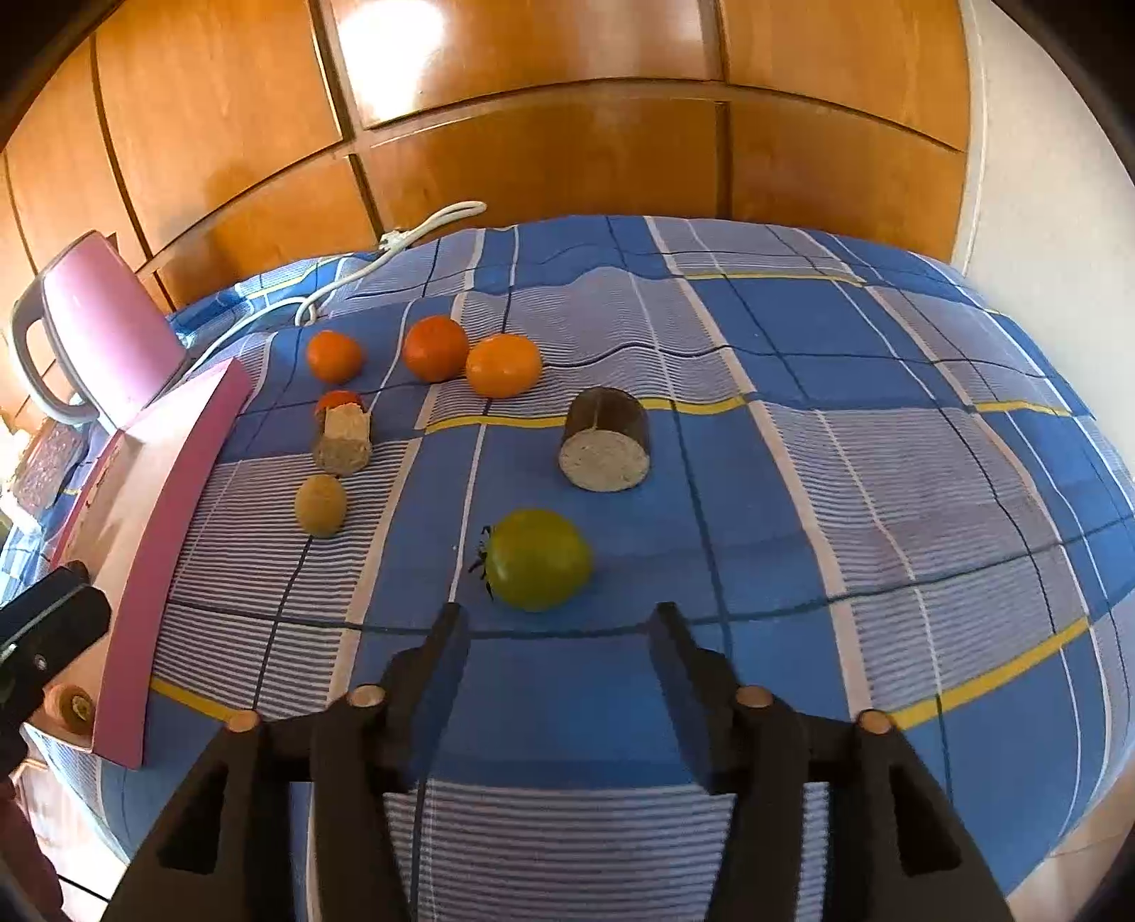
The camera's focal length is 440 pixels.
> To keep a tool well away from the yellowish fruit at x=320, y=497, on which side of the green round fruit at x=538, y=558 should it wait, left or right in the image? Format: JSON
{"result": "right"}
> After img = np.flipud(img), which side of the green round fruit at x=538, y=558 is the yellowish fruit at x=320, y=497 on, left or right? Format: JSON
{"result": "left"}
